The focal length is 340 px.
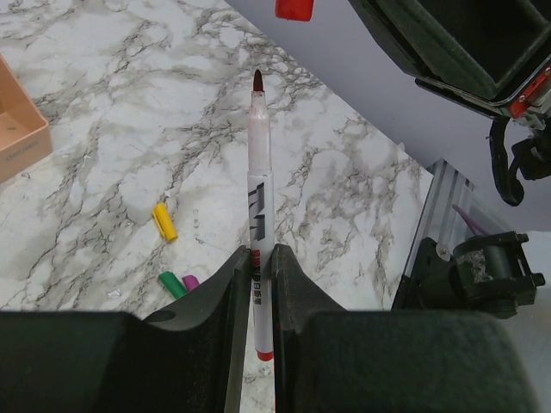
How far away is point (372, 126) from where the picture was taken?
0.620 meters

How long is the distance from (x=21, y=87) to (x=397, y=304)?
0.475m

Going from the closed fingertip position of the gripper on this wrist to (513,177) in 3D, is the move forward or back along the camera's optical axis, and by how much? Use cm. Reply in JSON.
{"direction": "forward", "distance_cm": 4.8}

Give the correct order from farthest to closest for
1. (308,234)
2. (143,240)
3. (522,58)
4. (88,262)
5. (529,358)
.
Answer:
(529,358) → (308,234) → (143,240) → (88,262) → (522,58)

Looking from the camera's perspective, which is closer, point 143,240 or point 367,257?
point 143,240

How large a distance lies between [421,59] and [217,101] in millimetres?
389

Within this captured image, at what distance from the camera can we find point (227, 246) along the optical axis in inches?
15.01

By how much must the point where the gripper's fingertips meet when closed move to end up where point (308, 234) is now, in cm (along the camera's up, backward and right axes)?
(-1.2, -29.0, 4.6)

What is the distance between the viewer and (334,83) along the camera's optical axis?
2.101ft

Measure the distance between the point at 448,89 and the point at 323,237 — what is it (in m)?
0.332

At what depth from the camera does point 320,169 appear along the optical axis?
1.658 ft

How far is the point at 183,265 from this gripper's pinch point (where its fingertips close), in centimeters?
22.3

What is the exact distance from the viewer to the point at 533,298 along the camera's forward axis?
1.137 ft

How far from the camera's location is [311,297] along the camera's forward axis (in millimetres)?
88

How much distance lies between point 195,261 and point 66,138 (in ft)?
0.626

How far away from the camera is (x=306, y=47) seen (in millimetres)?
620

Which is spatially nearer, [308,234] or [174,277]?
[174,277]

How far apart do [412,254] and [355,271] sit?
0.391 feet

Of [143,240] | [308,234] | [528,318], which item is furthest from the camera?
[528,318]

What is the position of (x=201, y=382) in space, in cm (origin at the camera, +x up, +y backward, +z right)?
(-3.0, -5.9, -1.4)

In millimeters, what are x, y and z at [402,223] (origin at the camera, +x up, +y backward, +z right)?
(-19, -530, 195)

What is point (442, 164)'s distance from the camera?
65.3 cm

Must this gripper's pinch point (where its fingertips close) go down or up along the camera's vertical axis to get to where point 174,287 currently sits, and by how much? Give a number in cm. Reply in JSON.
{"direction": "down", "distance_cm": 5.6}

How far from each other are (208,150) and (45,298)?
0.783ft

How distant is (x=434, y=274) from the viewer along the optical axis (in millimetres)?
458

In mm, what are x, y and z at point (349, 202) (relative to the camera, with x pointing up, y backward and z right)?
(12, -500, 105)
